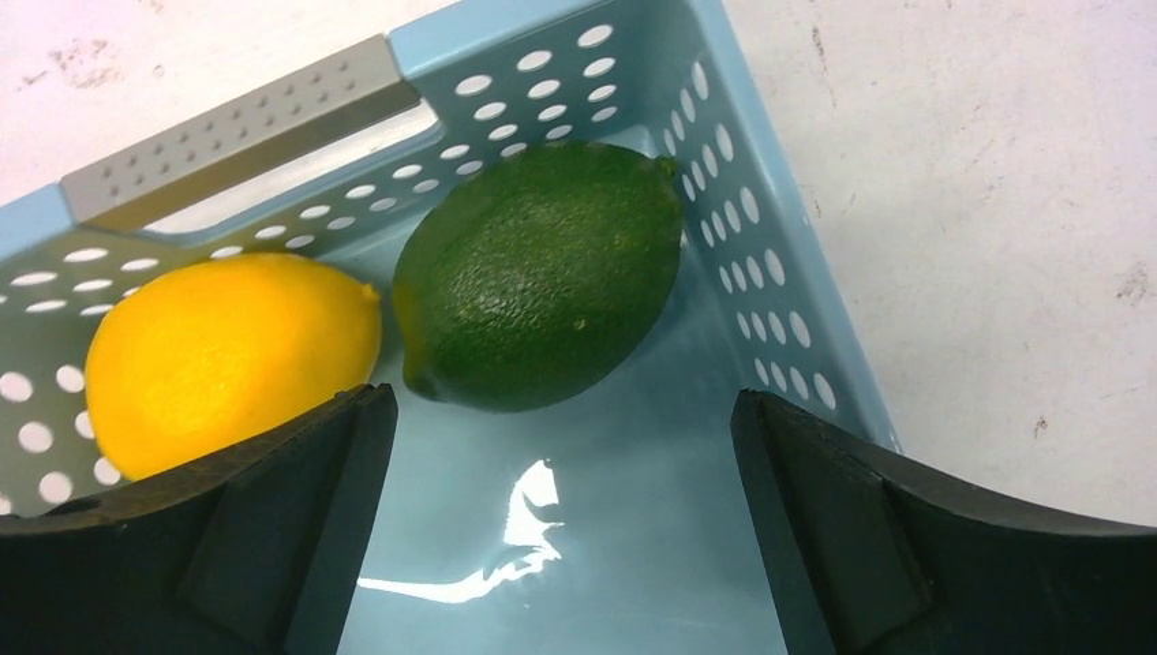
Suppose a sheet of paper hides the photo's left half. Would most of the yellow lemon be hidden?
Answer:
Yes
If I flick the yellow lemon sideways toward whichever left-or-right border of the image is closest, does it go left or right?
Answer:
Left
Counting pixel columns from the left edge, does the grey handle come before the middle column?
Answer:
Yes
